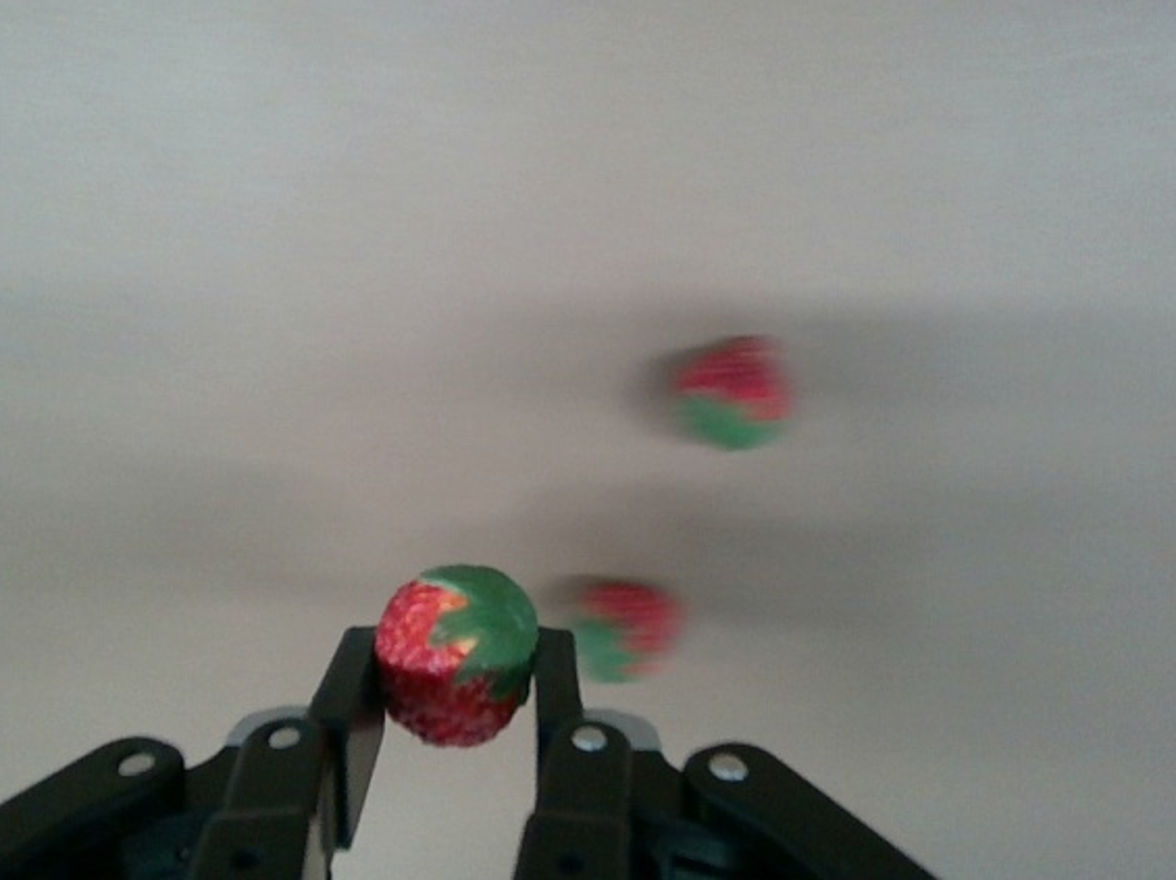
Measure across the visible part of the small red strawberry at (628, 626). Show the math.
Real size ≈ 3.1 cm
Opposite edges: (628, 581), (628, 679)
Size in the image = 679 - 581 = 98 px
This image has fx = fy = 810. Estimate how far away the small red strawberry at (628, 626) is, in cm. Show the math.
Distance from the camera = focal length * real size / size in the image = 810 * 3.1 / 98 = 25.6 cm
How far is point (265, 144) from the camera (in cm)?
25.5
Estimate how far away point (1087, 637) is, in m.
0.277
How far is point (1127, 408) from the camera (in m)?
0.260
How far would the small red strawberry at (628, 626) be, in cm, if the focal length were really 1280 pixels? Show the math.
Distance from the camera = focal length * real size / size in the image = 1280 * 3.1 / 98 = 40.5 cm
